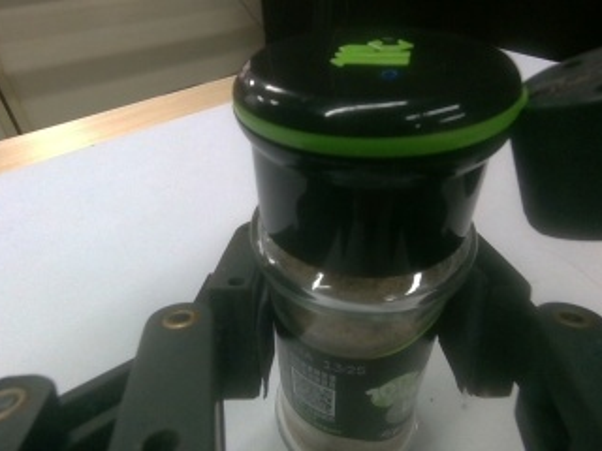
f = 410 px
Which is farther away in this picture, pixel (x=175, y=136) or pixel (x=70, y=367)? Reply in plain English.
pixel (x=175, y=136)
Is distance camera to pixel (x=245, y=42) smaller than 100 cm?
No.
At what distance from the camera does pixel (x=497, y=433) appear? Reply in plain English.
The camera is 12.2 cm from pixel (x=497, y=433).
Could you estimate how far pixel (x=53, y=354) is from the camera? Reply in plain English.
It's about 14.7 cm away.
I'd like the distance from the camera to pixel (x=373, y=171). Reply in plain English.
About 4.5 cm from the camera.
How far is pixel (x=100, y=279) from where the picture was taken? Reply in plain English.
17.6 cm or so.
